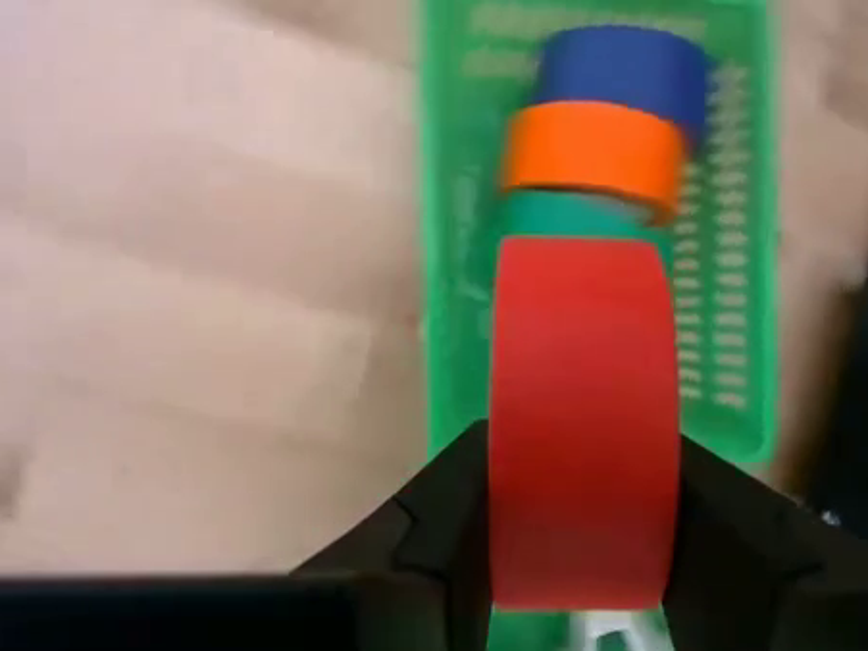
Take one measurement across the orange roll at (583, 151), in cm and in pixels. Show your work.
True size: about 5.5 cm
Edges: (508, 135), (681, 174)
Apparent size = sqrt((681 - 508)^2 + (174 - 135)^2) = 177 px
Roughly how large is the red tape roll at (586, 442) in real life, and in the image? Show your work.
True size: about 5.4 cm
Edges: (584, 239), (584, 607)
Apparent size = 607 - 239 = 368 px
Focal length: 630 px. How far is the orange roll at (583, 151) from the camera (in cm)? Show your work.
Depth = focal length * true size / apparent size = 630 * 5.5 / 177 = 19.6 cm
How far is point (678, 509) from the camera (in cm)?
8.4
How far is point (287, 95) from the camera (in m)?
0.219
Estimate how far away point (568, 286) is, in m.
0.088
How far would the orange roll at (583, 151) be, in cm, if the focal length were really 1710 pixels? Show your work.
Depth = focal length * true size / apparent size = 1710 * 5.5 / 177 = 53.1 cm
